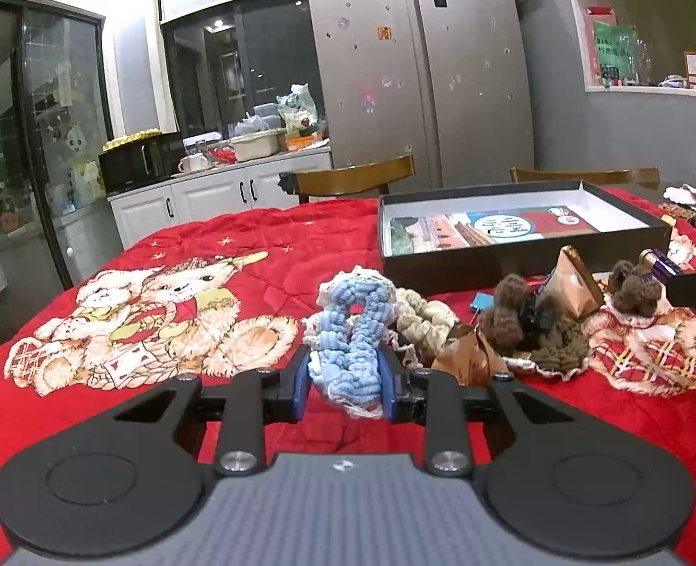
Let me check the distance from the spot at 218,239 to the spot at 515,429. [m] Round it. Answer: roughly 0.57 metres
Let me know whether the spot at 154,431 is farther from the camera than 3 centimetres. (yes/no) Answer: yes
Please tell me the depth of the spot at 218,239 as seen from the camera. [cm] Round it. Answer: roughly 57 centimetres
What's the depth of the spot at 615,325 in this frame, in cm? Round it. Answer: roughly 22 centimetres
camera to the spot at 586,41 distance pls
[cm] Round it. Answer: roughly 89 centimetres
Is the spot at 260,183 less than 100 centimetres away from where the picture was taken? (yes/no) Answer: no
